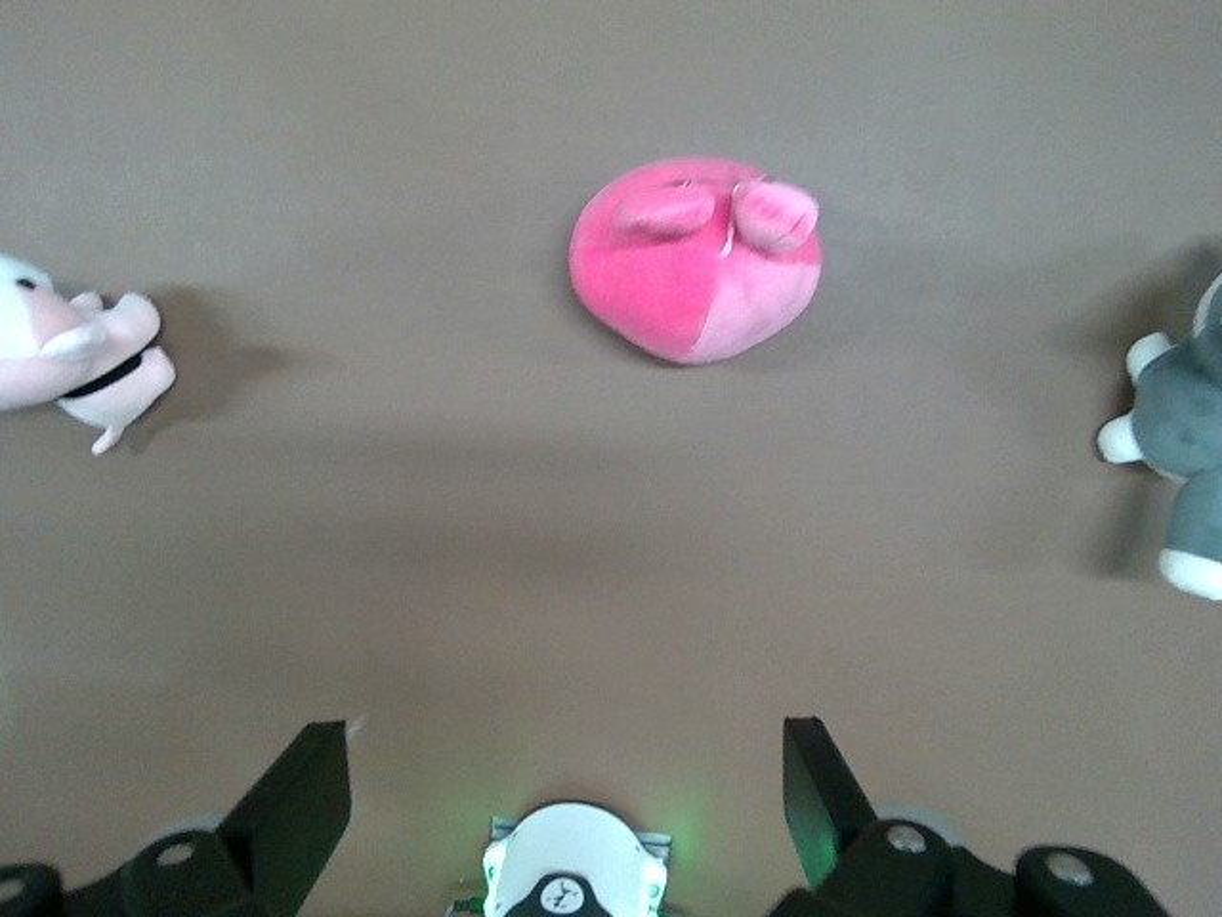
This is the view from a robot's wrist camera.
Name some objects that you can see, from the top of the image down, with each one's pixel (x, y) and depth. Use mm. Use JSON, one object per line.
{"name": "pink plush toy", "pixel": [688, 260], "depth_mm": 497}
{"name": "white plush toy", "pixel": [102, 365], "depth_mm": 612}

